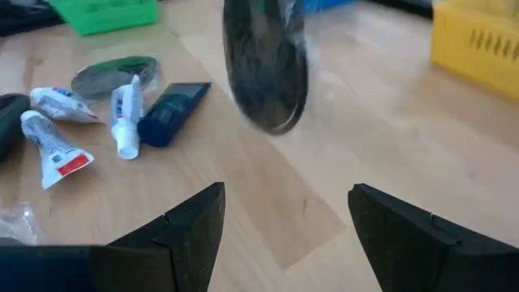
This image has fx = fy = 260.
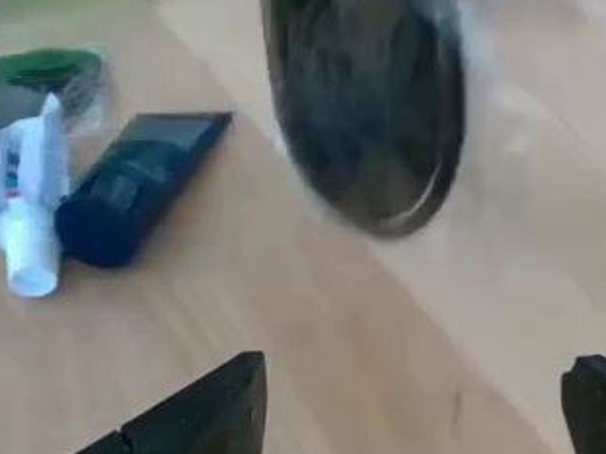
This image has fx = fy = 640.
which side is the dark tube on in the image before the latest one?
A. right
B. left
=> B
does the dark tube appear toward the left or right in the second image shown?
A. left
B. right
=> A
